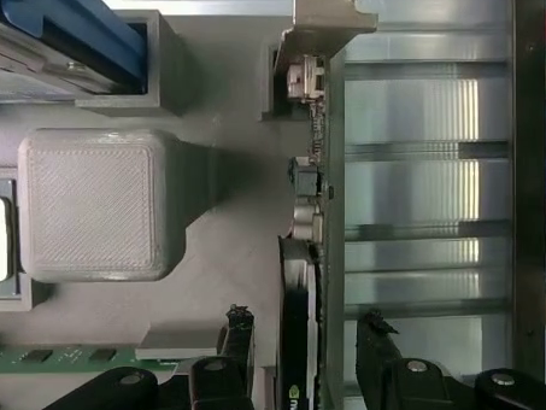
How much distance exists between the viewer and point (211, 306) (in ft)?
0.768

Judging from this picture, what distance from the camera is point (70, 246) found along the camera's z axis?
0.087m

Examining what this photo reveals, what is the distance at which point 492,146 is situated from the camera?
0.759 ft

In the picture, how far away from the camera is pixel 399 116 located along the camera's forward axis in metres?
0.230

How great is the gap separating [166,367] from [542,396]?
15.8 centimetres

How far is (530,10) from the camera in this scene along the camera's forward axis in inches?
8.19

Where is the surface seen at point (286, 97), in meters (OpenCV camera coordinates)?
(0.005, -0.044, 0.192)

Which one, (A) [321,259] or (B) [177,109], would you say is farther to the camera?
(B) [177,109]

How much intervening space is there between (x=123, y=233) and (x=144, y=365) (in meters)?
0.143

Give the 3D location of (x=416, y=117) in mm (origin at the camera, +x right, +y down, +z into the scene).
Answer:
(71, -43, 230)

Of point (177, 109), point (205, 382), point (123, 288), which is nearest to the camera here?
point (205, 382)

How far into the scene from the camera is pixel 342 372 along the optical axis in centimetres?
24.0

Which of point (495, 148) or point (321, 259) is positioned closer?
point (321, 259)

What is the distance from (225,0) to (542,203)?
7.01 inches

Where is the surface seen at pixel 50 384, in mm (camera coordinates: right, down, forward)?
(-107, 86, 234)

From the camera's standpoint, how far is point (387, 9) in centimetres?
22.5

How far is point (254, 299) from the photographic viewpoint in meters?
0.234

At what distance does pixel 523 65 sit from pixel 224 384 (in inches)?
7.74

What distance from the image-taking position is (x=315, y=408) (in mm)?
160

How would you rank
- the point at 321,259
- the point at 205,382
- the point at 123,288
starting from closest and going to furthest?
the point at 205,382 → the point at 321,259 → the point at 123,288

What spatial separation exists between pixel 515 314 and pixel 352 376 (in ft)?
0.280

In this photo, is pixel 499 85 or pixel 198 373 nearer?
pixel 198 373

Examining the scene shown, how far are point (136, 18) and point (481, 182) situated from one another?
176mm
